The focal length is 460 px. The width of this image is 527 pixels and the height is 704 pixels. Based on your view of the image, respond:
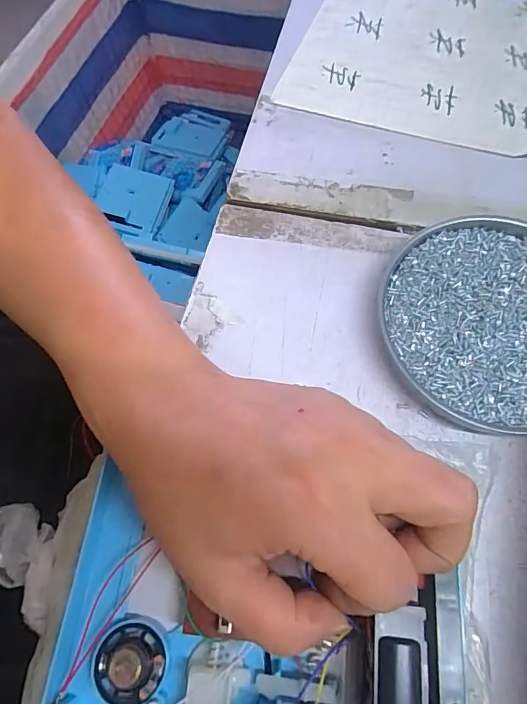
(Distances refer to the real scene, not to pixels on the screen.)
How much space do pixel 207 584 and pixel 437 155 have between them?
1.045 feet

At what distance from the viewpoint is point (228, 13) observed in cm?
99.3

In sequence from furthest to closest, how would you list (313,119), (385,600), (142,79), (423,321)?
(142,79) > (313,119) > (423,321) > (385,600)

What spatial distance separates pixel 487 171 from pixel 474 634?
11.37 inches

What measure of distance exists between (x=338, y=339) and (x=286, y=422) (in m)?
0.13

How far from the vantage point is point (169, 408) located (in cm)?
17.4

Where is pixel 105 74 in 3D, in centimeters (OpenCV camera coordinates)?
(-36.2, -63.9, 103.7)

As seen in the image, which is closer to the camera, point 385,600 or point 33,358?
point 385,600

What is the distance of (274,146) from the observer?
13.60 inches

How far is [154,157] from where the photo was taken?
1.06 m

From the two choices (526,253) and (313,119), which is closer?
(526,253)

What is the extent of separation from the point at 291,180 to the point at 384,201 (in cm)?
6.9

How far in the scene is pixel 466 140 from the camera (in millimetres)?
332

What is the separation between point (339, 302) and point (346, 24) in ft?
0.95

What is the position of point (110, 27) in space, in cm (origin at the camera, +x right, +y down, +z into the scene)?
(-33.0, -70.4, 97.1)

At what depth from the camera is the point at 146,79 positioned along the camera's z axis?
3.875 ft

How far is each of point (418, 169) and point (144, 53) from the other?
1.11 metres

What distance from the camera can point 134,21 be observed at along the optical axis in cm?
106.3

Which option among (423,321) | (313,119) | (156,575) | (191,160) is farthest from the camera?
(191,160)

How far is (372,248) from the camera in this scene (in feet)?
1.02

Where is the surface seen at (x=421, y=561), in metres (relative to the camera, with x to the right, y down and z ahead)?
(0.058, 0.076, 0.169)

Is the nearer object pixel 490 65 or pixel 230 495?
pixel 230 495

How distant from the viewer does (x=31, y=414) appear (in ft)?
1.24
